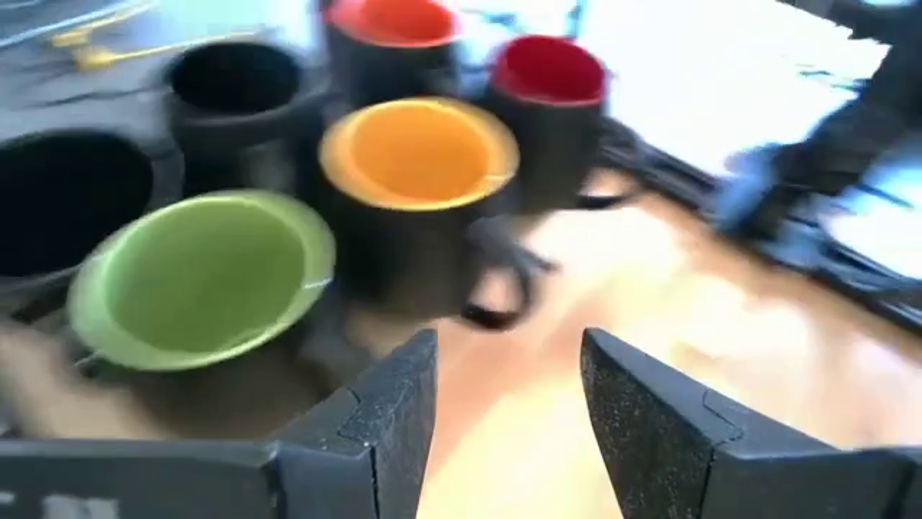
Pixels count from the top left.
> When a scanner sweeps this picture from top to bottom, does it reach the black-inside mug near 84,178 earlier than the green mug near 203,280?
yes
> If the gripper visits the black-inside mug near 84,178 and then comes home, is the outward part of the trip rightward as seen from the wrist camera?
no
> Which side edge of the image, left or right, would the black-inside mug near 84,178 reach first if pushed sideways along the shortest route out?
left
